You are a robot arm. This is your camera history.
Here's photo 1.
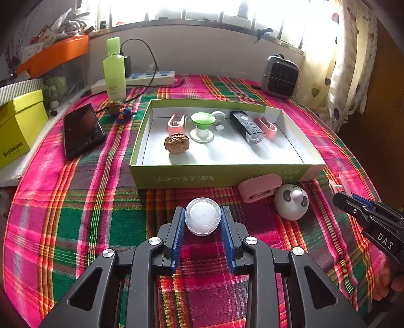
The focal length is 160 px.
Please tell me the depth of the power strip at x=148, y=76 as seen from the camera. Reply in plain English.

35.0 centimetres from the camera.

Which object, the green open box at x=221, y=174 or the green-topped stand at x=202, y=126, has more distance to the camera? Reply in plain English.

It's the green-topped stand.

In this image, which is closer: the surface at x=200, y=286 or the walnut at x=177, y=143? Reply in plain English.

I'd say the surface at x=200, y=286.

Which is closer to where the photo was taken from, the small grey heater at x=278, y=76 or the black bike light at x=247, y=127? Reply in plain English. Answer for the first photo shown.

That would be the black bike light.

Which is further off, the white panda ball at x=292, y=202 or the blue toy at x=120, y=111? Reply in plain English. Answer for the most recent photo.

The more distant is the blue toy.

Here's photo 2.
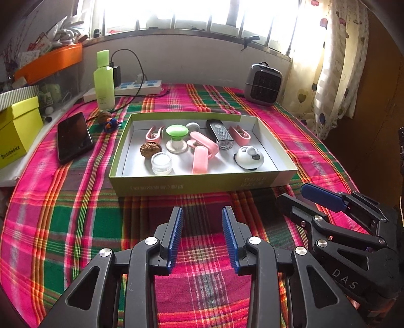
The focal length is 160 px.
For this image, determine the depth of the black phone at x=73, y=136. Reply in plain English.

I'd estimate 21.6 centimetres.

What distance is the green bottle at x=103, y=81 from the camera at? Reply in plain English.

25.6 centimetres.

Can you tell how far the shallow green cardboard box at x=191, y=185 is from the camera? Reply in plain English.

Roughly 17.1 centimetres from the viewpoint.

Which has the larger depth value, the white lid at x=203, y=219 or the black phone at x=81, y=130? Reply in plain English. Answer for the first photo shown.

The black phone is further.

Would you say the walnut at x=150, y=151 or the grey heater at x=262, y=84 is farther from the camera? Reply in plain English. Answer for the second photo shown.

The grey heater, I'd say.

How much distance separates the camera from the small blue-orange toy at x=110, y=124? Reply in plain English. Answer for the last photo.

Estimated at 24.4 centimetres.

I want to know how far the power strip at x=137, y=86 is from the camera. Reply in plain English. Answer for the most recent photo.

The camera is 37.5 centimetres from the power strip at x=137, y=86.

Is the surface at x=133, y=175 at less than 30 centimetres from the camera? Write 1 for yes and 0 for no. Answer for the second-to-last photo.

1

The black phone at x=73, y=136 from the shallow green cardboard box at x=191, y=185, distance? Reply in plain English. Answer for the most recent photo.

25.0 centimetres or so.

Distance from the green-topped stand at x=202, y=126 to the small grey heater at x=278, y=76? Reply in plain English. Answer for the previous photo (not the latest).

Best guess: 35.6 centimetres.

